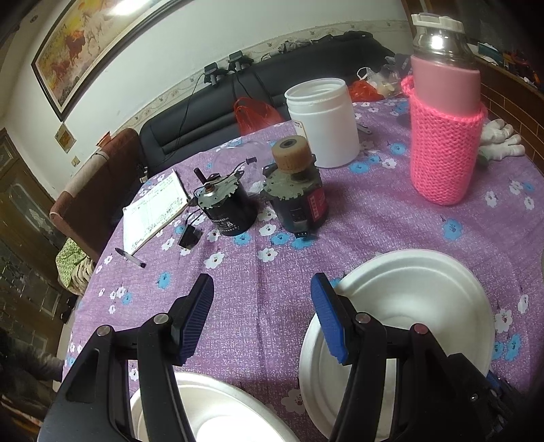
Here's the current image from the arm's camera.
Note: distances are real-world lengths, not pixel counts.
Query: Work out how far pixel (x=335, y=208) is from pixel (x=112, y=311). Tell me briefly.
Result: About 359 mm, straight-line.
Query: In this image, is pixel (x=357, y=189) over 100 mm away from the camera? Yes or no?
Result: yes
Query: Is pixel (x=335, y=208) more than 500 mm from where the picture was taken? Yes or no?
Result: no
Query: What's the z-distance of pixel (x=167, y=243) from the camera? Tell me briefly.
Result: Looks like 305 mm.
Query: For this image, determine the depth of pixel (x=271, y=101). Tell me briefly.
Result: Estimated at 1054 mm.
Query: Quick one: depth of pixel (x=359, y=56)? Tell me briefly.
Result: Roughly 820 mm.
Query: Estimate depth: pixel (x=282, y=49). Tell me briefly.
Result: It's about 971 mm away.
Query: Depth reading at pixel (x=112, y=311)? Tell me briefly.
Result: Roughly 252 mm from the viewpoint.
